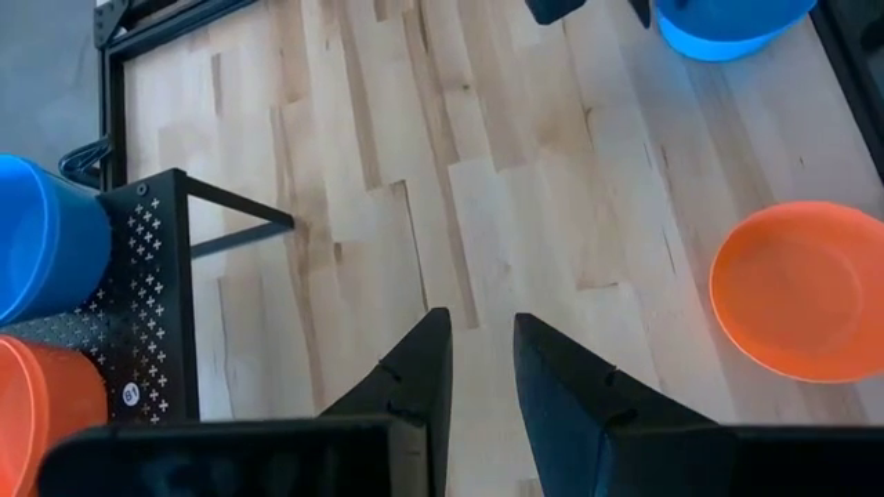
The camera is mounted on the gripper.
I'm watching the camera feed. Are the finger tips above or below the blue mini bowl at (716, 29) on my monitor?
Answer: below
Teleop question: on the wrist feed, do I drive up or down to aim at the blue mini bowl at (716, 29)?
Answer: up
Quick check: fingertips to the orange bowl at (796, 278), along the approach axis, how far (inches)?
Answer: 8.3 inches
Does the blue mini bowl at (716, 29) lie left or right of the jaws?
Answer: right
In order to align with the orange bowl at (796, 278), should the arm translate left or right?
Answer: right
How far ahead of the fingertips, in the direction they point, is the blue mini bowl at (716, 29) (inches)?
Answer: 11.1 inches
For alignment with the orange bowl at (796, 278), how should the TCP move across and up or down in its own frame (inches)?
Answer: right: 9.9 inches / down: 3.0 inches
